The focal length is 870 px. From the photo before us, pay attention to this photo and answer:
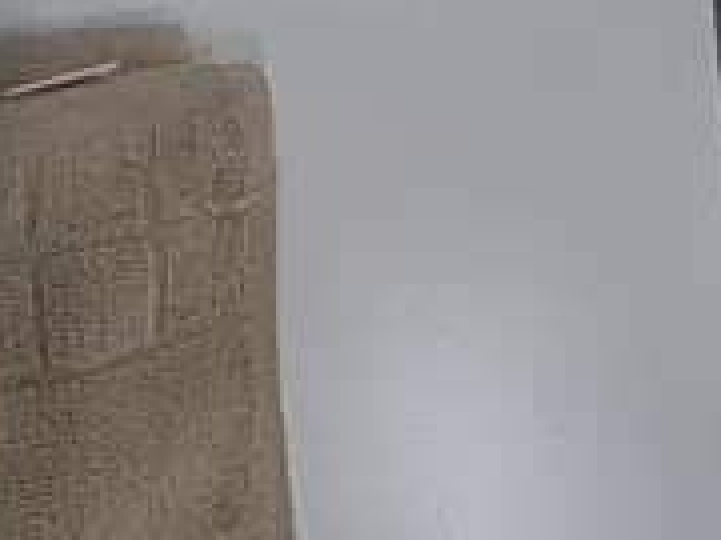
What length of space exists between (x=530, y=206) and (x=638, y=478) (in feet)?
0.420

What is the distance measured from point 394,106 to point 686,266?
0.516 ft

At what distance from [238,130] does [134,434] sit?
0.280 ft

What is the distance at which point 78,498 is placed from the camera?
22.3 cm

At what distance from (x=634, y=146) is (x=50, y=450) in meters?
0.231

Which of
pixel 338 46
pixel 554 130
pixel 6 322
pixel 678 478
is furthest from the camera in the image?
pixel 678 478

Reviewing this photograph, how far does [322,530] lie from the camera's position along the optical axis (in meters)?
0.276

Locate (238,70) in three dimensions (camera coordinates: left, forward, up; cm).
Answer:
(3.4, 23.1, 5.5)

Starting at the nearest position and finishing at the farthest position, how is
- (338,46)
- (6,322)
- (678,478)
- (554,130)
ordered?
(6,322), (338,46), (554,130), (678,478)

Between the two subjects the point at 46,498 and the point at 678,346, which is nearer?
the point at 46,498

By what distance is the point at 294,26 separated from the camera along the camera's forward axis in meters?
0.241

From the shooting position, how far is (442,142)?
0.278 metres

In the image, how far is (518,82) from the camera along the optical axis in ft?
0.958

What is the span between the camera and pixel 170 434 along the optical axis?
0.777 feet

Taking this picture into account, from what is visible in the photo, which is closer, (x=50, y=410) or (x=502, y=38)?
(x=50, y=410)

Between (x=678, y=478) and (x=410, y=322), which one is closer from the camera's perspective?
(x=410, y=322)

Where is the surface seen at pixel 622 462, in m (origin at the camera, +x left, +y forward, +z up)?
(-0.100, 0.353, -0.073)

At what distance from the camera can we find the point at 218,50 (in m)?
0.228

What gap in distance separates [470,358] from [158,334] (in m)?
0.115

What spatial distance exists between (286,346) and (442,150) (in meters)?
0.080

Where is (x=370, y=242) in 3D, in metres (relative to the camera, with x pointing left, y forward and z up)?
(-0.002, 0.269, 0.009)

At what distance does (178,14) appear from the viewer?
0.220m

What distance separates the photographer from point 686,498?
0.379 meters
